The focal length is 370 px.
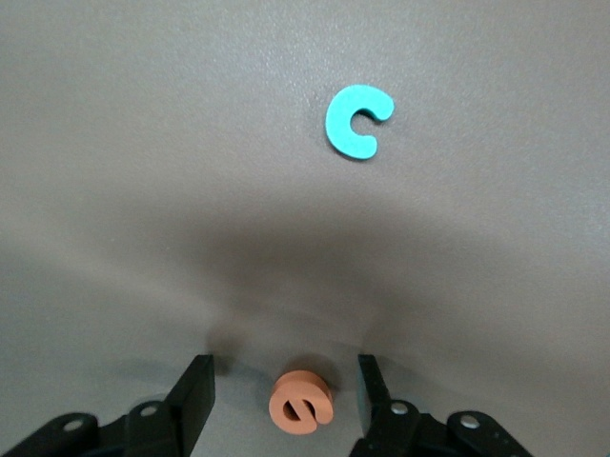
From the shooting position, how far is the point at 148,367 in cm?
15.5

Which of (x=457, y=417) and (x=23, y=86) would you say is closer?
(x=457, y=417)

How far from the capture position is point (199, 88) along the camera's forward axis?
0.132 metres

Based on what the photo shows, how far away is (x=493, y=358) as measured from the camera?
5.96 inches

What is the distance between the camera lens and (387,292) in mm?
146

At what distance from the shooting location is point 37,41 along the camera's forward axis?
0.130 meters

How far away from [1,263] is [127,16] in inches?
4.25

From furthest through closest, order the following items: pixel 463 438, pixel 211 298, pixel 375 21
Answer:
1. pixel 211 298
2. pixel 375 21
3. pixel 463 438

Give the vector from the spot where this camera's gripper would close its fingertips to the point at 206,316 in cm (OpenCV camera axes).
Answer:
(-3.1, -2.8, -1.5)

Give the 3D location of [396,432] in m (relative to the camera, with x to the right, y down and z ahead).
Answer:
(0.024, 0.055, 0.100)

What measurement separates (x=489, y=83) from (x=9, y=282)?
0.200m

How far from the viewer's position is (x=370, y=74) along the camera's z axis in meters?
0.130

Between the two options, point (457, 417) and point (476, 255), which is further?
point (476, 255)

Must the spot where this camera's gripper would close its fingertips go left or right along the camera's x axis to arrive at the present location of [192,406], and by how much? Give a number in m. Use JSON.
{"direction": "left", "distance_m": 0.030}

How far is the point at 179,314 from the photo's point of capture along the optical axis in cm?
15.0

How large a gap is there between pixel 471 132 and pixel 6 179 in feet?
0.575

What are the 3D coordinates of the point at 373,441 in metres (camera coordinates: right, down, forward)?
(0.016, 0.052, 0.091)

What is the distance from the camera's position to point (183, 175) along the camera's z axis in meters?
0.138

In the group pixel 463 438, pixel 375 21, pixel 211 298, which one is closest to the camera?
pixel 463 438

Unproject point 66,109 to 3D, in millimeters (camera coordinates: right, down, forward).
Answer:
(-89, -45, 134)

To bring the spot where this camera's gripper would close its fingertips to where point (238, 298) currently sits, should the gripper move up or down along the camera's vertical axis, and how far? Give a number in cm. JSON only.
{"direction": "up", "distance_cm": 3.6}

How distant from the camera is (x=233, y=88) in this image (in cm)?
13.2

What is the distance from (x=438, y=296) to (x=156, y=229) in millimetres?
114

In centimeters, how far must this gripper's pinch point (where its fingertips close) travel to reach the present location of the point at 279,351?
1.8

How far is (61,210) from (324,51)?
0.116 meters

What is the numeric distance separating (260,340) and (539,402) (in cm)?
12.1

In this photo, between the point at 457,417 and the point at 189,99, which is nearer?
the point at 457,417
